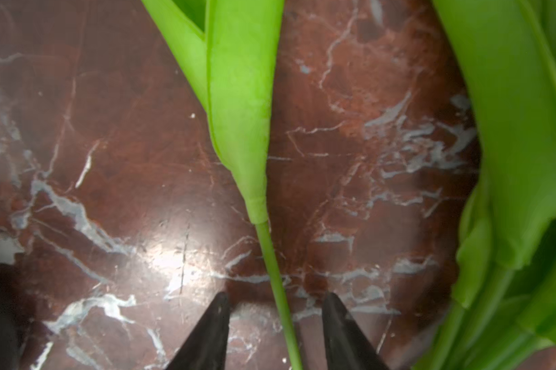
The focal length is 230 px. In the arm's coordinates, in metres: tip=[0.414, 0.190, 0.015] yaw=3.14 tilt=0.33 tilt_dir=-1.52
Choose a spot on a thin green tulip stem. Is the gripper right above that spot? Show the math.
Thin green tulip stem: at (262, 226)
Going straight down, the gripper lands at: (270, 296)
Gap right in the picture ≈ -0.004 m
Gap up in the picture ≈ 0.031 m
Picture right, in the arm's axes = (cos(yaw), sin(yaw)) = (cos(3.14), sin(3.14)) = (-1.000, 0.002)
Picture up, in the arm's axes = (-sin(yaw), cos(yaw)) = (-0.002, -1.000)
Move = gap right × picture right + gap up × picture up = -0.004 × (-1.000, 0.002) + 0.031 × (-0.002, -1.000) = (0.004, -0.031) m
Goal = tip + move = (0.414, 0.190) + (0.004, -0.031) = (0.418, 0.159) m
Length of the move = √(0.004² + (-0.031)²) = 0.031 m
Lined up (within 0.02 m)? 0.031 ≥ 0.02, so no
